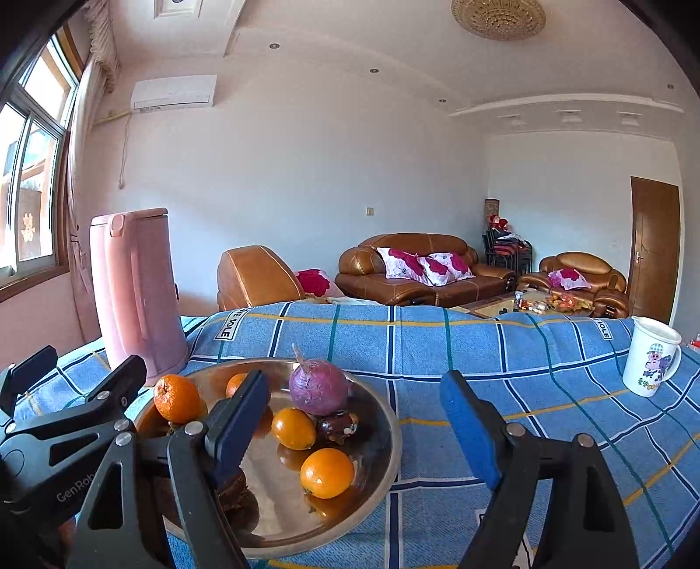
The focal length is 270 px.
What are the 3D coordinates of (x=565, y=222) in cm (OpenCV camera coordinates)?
(312.4, -116.8, 291.6)

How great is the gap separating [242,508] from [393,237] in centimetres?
286.0

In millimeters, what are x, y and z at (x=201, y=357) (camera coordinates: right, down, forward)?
(-217, 80, 335)

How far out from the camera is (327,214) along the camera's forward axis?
8.541ft

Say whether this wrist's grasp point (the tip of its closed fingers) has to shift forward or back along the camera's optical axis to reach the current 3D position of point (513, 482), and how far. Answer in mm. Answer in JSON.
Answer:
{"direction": "back", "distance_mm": 79}

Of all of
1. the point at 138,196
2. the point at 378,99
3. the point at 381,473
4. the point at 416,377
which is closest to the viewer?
the point at 381,473

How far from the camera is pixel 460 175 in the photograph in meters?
3.540

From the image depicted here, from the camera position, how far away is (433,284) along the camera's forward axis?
2440 mm

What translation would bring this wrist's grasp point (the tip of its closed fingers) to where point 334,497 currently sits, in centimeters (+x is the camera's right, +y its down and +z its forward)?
(-1.5, 10.6, 2.8)

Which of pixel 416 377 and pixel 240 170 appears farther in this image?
pixel 240 170

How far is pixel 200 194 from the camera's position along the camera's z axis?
191.0 cm

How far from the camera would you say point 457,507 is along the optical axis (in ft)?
0.462

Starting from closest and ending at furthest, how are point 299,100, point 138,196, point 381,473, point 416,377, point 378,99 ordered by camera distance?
point 381,473 → point 416,377 → point 138,196 → point 299,100 → point 378,99

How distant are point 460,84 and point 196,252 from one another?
357.5 cm

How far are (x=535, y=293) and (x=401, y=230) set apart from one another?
5.622 feet

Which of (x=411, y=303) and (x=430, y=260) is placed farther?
(x=430, y=260)

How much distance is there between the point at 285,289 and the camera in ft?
3.978

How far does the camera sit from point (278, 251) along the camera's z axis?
2415mm

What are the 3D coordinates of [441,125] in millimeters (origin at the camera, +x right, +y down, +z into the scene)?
(1289, -2564, 3154)

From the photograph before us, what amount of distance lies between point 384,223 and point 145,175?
8.339ft

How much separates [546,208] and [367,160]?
9.263 ft

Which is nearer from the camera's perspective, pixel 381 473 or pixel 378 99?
pixel 381 473

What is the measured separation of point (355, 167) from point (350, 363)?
2761 mm

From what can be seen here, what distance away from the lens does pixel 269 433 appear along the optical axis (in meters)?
0.225

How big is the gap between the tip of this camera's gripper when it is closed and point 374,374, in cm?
19.9

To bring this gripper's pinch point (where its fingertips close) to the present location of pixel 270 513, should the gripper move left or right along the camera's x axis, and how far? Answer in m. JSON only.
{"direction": "left", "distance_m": 0.060}

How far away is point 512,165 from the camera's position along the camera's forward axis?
3456mm
